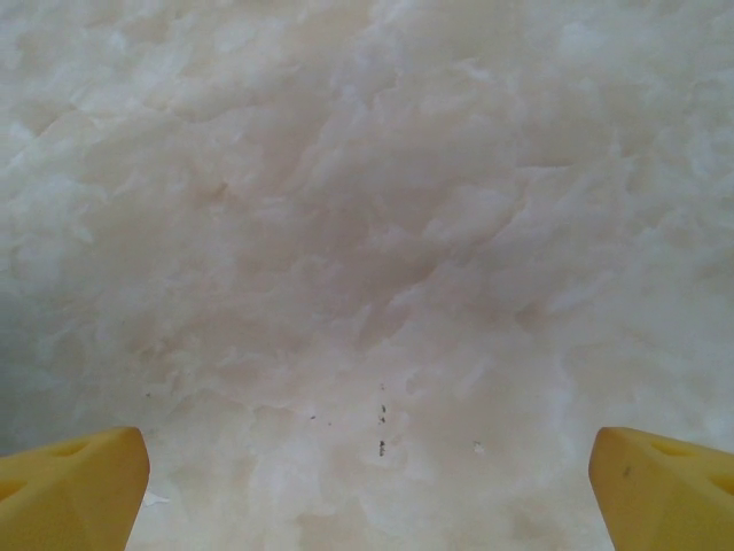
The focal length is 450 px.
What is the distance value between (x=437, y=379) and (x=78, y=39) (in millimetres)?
315

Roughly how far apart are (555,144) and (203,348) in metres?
0.19

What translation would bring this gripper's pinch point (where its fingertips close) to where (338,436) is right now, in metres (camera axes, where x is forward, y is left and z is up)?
(0.104, 0.013, -0.033)

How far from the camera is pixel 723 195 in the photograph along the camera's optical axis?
185 mm

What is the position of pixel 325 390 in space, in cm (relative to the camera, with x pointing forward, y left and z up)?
(20.3, 1.9, -5.0)

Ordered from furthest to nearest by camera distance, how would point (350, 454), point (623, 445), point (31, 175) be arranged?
point (31, 175) > point (350, 454) > point (623, 445)

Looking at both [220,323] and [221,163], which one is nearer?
[220,323]

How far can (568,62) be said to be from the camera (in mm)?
213

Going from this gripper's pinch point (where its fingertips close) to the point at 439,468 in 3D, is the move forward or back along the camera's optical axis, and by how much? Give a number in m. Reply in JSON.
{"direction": "forward", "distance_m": 0.092}

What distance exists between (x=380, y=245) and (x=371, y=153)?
4.9cm

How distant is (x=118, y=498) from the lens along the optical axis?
84 mm

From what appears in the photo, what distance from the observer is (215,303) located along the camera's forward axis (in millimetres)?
226

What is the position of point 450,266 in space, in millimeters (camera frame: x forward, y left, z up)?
(204, -37, 6)

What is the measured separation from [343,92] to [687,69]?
0.16 meters

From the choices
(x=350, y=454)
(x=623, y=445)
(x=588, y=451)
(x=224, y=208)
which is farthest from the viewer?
(x=224, y=208)

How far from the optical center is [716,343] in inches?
6.81

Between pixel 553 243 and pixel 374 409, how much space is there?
0.348 ft

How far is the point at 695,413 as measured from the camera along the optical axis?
16.9 cm

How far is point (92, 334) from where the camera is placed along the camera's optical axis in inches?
9.40

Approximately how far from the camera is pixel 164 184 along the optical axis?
0.25 m

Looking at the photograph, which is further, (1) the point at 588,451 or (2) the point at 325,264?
(2) the point at 325,264

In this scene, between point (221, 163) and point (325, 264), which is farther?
point (221, 163)

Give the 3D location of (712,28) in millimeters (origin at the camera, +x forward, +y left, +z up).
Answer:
(202, -156, 114)

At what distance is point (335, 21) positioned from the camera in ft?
0.82

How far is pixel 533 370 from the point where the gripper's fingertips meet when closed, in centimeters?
11.5

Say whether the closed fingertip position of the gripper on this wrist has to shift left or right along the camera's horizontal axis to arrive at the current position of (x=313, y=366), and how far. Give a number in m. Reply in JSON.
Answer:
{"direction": "left", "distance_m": 0.025}

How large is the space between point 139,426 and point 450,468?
150 mm
